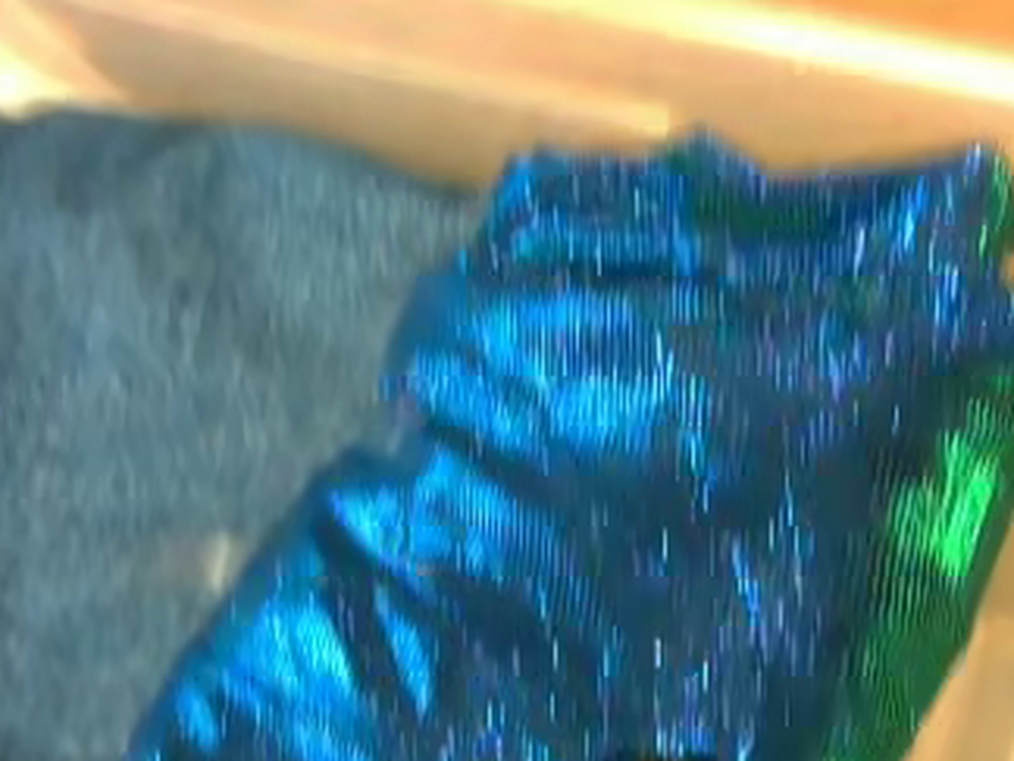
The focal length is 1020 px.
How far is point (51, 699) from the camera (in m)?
0.255
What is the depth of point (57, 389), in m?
0.267
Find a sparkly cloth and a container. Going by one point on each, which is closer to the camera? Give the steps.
Sparkly cloth: pixel (649, 552), depth ≈ 18.9 cm
Container: pixel (449, 48), depth ≈ 22.2 cm
Comparison: 18.9 < 22.2
Answer: sparkly cloth
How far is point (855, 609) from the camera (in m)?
0.183
